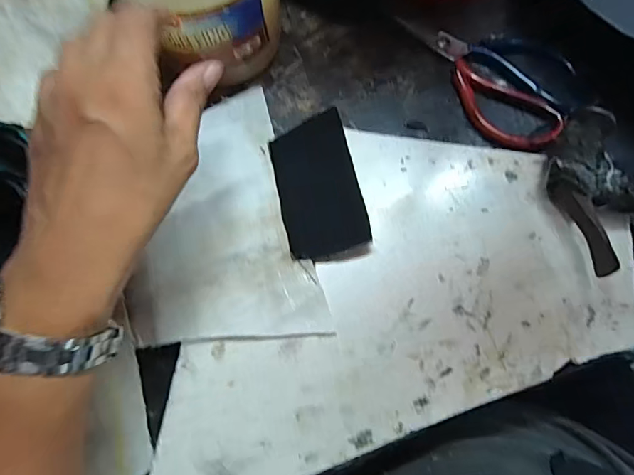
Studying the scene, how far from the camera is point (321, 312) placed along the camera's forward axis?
12.37 inches

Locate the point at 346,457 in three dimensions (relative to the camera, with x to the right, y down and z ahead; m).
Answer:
(0.018, 0.132, 0.294)

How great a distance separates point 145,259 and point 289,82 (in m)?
0.188

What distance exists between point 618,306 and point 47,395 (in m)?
0.337

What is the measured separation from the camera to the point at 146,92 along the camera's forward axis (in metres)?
0.196

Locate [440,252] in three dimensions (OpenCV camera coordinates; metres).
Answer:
(0.088, 0.010, 0.326)

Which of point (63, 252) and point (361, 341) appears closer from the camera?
point (63, 252)

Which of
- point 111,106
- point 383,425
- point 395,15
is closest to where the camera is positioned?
point 111,106

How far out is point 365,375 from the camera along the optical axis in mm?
306

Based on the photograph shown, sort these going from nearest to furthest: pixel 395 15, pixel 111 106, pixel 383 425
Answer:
pixel 111 106, pixel 383 425, pixel 395 15

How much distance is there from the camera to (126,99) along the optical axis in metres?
0.190

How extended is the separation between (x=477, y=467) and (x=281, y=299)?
17.3cm

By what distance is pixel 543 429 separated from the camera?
1.227 feet

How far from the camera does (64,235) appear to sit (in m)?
0.190

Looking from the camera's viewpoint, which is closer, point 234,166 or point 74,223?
point 74,223

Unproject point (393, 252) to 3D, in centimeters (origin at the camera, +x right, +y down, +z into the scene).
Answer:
(5.4, 0.9, 32.7)

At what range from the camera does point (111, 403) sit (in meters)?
0.305

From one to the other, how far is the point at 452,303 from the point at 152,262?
21.3cm

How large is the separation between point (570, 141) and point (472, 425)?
222mm

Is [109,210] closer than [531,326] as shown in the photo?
Yes

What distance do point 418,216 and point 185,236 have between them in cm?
17.3

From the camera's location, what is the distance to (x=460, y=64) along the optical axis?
38.2 centimetres

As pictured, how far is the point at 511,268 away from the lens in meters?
0.321
